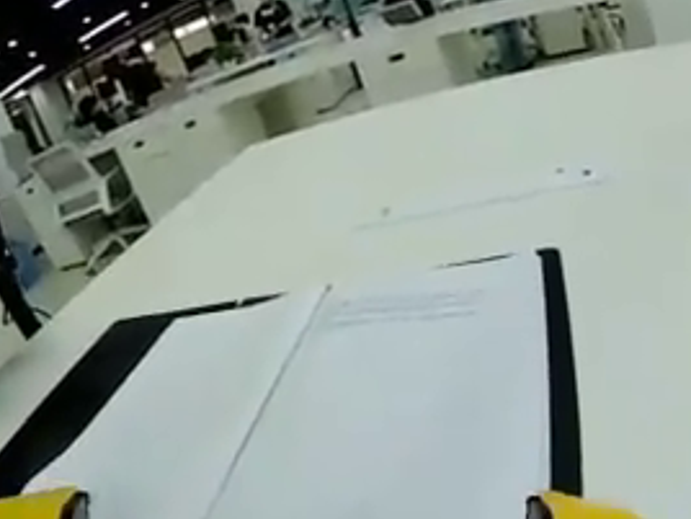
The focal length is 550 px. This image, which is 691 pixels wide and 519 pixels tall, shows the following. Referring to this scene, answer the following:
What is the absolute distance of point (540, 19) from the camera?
437.9cm

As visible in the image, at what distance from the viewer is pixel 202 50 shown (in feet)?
17.58

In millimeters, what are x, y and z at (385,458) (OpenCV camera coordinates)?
(23, 108, 283)

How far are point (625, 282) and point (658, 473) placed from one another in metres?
0.17

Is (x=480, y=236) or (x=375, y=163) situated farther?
(x=375, y=163)

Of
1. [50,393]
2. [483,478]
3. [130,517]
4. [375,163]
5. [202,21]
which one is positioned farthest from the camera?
[202,21]

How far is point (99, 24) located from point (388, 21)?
3496 mm

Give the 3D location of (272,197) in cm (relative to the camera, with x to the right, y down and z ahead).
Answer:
(-11.2, -9.5, 82.9)

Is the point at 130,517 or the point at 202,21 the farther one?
the point at 202,21

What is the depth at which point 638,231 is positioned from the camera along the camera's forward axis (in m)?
0.41

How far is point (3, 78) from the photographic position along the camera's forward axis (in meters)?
4.61

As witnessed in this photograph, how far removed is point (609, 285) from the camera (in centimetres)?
36.0

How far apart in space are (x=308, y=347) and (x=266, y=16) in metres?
5.52

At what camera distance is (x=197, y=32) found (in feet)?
17.62

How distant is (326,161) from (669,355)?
2.290 feet

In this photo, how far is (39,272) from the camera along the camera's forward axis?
3.64m

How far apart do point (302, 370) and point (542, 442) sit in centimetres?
18.6

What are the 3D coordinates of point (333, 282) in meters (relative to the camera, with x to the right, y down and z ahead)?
(-0.010, 0.021, 0.495)

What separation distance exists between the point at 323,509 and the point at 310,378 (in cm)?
12.1

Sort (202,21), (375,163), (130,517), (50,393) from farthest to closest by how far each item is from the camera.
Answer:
(202,21)
(375,163)
(50,393)
(130,517)

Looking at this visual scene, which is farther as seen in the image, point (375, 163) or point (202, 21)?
point (202, 21)

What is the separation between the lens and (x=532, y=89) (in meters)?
0.89

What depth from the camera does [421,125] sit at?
2.995 feet
